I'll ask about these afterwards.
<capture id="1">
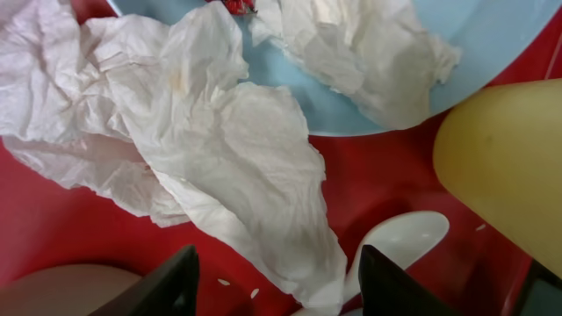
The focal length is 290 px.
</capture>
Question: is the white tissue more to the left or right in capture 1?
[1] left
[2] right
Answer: [1] left

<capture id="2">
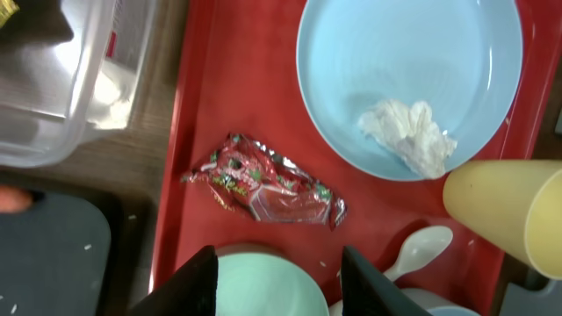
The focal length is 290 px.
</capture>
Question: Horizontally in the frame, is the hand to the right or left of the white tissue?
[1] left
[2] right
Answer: [1] left

